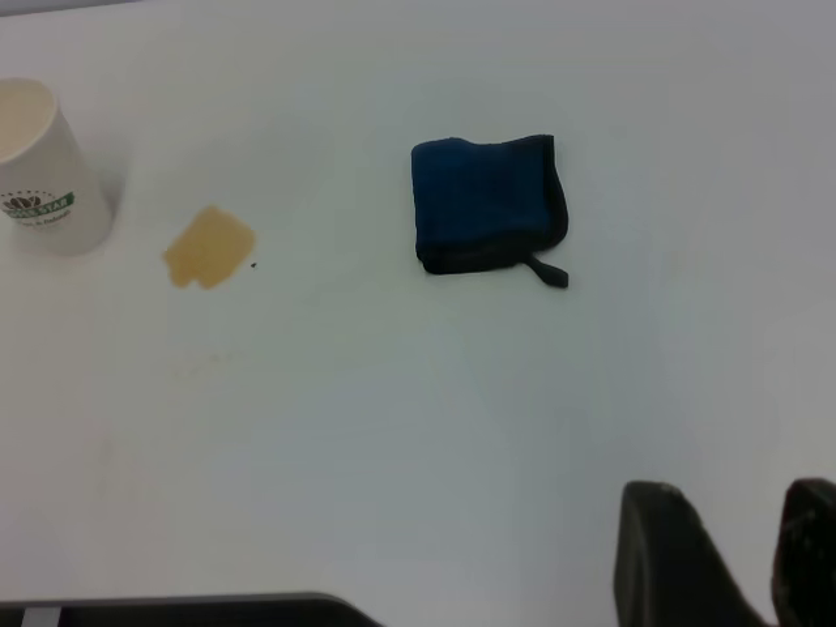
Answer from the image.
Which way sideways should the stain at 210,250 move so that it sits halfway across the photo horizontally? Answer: right
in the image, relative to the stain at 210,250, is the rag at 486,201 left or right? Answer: right
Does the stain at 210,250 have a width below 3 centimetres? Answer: No
